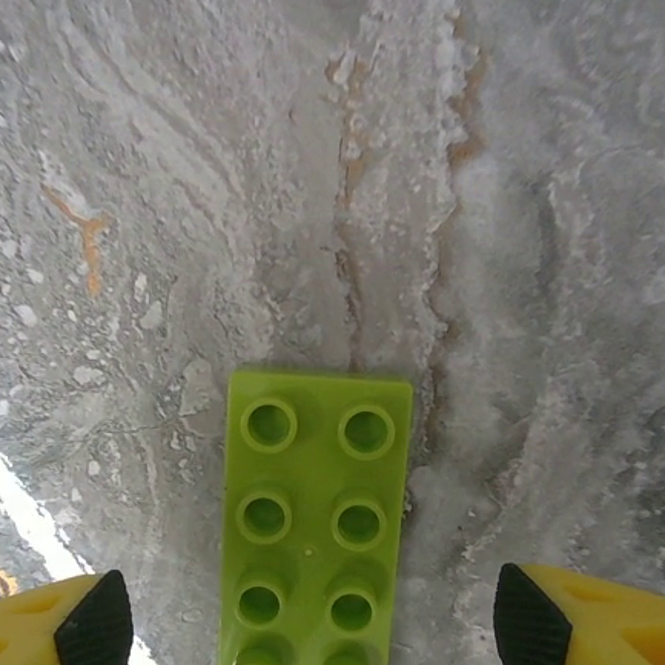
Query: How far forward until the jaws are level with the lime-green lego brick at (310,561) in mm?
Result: The along-axis distance from the fingertips to the lime-green lego brick at (310,561) works out to 13 mm.
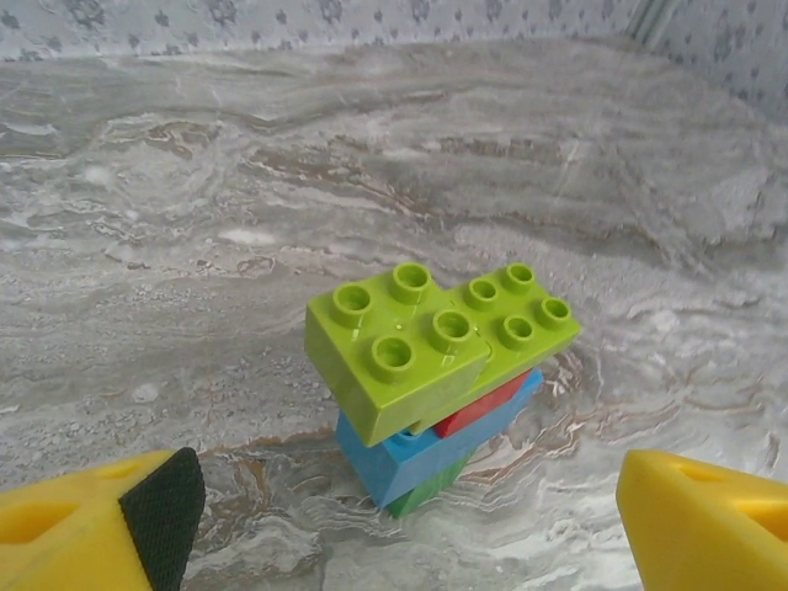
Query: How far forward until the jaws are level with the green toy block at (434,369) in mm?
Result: The along-axis distance from the fingertips to the green toy block at (434,369) works out to 18 mm.
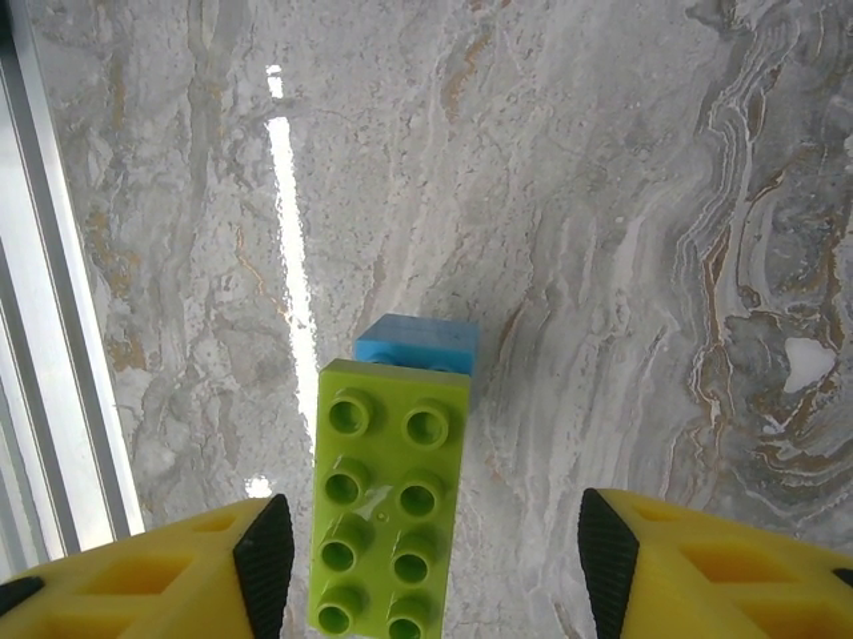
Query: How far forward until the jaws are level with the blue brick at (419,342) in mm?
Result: The along-axis distance from the fingertips to the blue brick at (419,342) works out to 64 mm.
